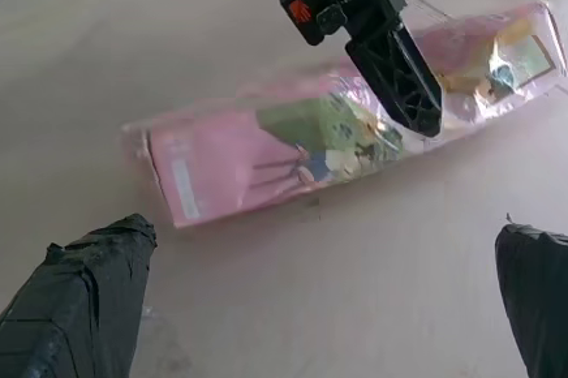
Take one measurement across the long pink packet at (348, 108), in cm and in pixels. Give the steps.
Real size ≈ 6.8 cm
Opposite edges: (334, 63), (369, 172)
Apparent size = √((369 − 334)² + (172 − 63)²) = 114 px
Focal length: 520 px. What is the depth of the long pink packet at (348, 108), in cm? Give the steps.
Distance = focal length × real size ÷ apparent size = 520 × 6.8 ÷ 114 = 31.0 cm
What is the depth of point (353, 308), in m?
0.278
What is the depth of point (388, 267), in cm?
29.2
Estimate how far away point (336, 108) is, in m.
0.292
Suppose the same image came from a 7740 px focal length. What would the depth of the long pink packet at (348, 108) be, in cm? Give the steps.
Distance = focal length × real size ÷ apparent size = 7740 × 6.8 ÷ 114 = 461.7 cm
